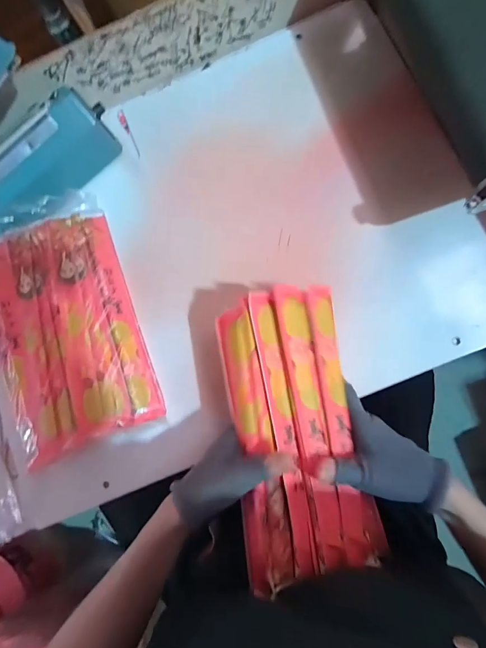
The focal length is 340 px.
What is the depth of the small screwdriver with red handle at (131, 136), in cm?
47.8
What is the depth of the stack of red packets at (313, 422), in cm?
33.7
